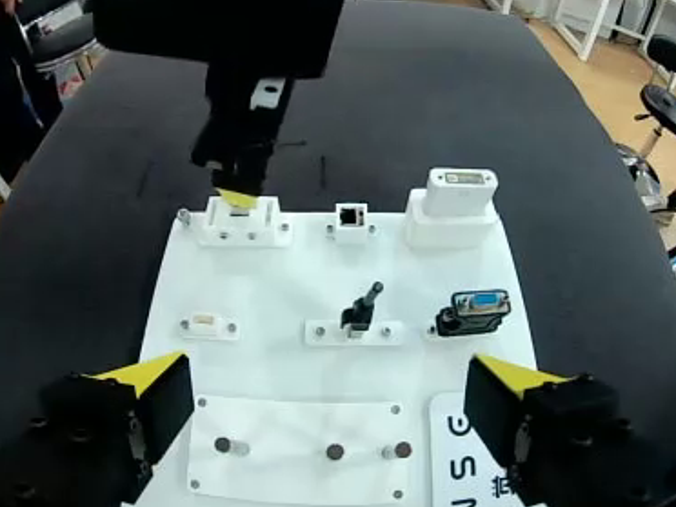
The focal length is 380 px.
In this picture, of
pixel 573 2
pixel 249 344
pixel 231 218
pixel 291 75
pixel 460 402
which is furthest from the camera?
pixel 573 2

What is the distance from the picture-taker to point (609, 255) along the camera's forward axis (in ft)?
0.898

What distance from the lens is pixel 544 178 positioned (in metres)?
0.322

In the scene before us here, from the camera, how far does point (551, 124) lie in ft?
1.217

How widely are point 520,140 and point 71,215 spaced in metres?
0.446

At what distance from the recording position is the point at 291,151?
333 mm

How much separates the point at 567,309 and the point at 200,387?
0.258 m

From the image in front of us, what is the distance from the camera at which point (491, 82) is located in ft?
1.356

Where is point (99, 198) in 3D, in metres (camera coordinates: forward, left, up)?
(0.301, 0.220, 0.046)

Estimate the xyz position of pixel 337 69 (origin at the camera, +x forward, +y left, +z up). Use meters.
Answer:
(0.414, 0.000, 0.215)

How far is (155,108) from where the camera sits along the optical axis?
376 mm

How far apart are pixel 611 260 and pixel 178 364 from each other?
1.086 ft

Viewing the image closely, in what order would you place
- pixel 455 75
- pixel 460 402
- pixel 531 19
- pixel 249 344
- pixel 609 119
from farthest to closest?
pixel 531 19 → pixel 609 119 → pixel 455 75 → pixel 249 344 → pixel 460 402

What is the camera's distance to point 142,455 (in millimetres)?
72

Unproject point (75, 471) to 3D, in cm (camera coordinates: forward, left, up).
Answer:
(5.0, 4.8, -4.2)

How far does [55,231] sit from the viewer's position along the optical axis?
0.915ft

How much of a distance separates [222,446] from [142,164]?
26.7 centimetres

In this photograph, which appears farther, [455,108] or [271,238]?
[455,108]

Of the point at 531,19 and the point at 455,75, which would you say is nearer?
the point at 455,75

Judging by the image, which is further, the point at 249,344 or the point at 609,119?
the point at 609,119

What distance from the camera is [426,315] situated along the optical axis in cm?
24.3

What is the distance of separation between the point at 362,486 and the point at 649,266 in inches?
12.05

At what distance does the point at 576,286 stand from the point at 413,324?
14.1 cm
